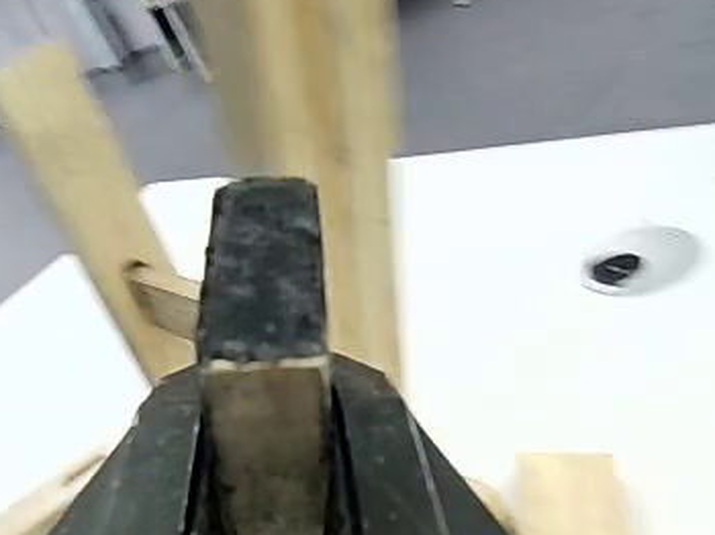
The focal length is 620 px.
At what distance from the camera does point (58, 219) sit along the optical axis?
9.50 inches

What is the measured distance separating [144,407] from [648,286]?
0.319 metres

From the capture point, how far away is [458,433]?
307mm

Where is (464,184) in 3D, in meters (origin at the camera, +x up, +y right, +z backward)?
(0.063, 0.081, -0.504)

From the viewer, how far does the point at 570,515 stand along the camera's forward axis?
233mm

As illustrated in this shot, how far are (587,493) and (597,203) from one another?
22.7 centimetres

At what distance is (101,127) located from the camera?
0.248 m

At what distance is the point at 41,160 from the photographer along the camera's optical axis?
233mm

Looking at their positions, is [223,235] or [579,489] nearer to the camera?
[223,235]

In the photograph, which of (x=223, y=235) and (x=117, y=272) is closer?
(x=223, y=235)

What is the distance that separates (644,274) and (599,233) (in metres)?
0.049

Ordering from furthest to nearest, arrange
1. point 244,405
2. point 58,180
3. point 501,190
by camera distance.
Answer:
1. point 501,190
2. point 58,180
3. point 244,405

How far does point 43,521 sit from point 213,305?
1.176 feet

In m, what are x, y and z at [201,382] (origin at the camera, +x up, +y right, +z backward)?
(-0.012, -0.017, -0.064)

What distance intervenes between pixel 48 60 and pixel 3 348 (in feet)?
1.702

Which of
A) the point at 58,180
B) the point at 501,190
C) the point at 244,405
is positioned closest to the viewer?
the point at 244,405

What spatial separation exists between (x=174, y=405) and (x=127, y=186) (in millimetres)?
199

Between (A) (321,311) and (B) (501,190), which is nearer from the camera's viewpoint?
(A) (321,311)

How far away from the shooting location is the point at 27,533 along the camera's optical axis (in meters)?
0.343

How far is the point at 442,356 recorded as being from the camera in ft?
1.173

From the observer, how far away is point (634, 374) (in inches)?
11.80

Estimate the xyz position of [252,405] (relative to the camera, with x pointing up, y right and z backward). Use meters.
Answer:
(-0.015, -0.011, -0.065)

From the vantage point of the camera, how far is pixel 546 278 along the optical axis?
1.241 ft
